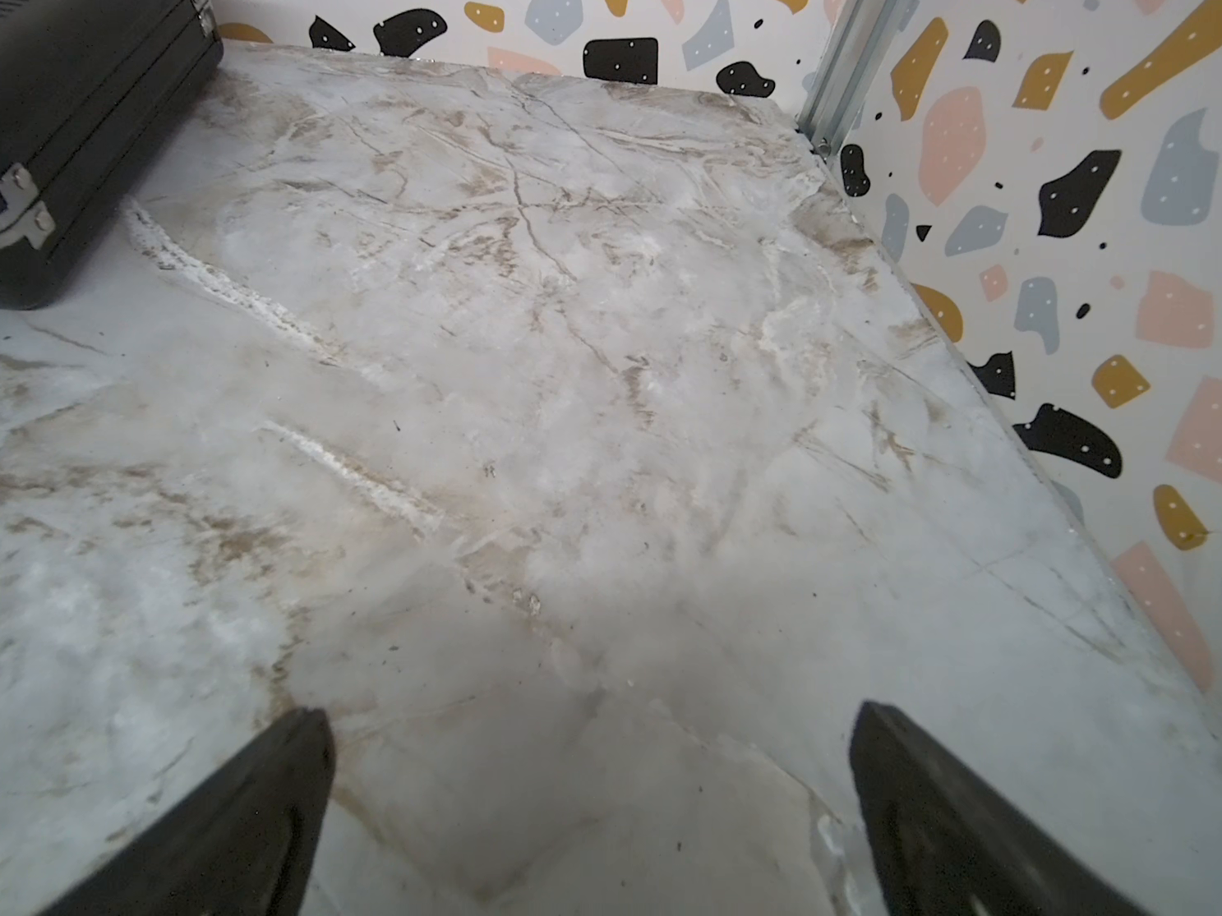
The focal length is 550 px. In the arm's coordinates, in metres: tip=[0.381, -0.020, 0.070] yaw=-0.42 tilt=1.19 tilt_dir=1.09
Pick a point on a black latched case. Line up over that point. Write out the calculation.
Black latched case: pixel (17, 55)
Where the gripper would land: (565, 797)
Offset right in the picture ≈ -0.192 m
Offset up in the picture ≈ 0.174 m
Picture right, in the arm's axes = (cos(yaw), sin(yaw)) = (cos(-0.42), sin(-0.42)) = (0.913, -0.408)
Picture up, in the arm's axes = (-sin(yaw), cos(yaw)) = (0.408, 0.913)
Move = offset right * picture right + offset up * picture up = -0.192 * (0.913, -0.408) + 0.174 * (0.408, 0.913) = (-0.104, 0.237) m
Target = tip + move = (0.381, -0.020) + (-0.104, 0.237) = (0.277, 0.217) m
Distance to move = sqrt((-0.104)^2 + 0.237^2) = 0.259 m
Lined up already (within 0.02 m)? 0.259 >= 0.02, so no
